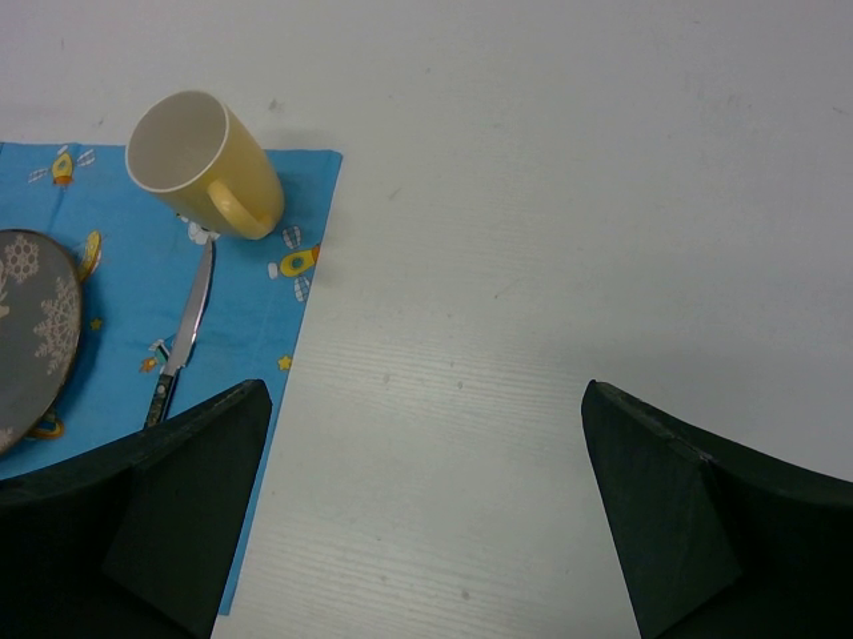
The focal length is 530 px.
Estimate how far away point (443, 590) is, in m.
0.324
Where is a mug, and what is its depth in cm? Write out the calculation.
Position in the image: (191, 153)
Edges: (178, 213), (241, 124)
Size in pixels = sqrt((241 - 178)^2 + (213 - 124)^2) = 109 px
Actual size ≈ 7.5 cm
Depth = focal length * actual size / size in pixels = 530 * 7.5 / 109 = 36.5 cm
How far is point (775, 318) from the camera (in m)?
0.326
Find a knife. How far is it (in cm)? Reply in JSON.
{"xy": [193, 309], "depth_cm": 42.3}
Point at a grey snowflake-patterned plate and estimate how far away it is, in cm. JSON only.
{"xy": [40, 286], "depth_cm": 45.7}
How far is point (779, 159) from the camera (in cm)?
35.3
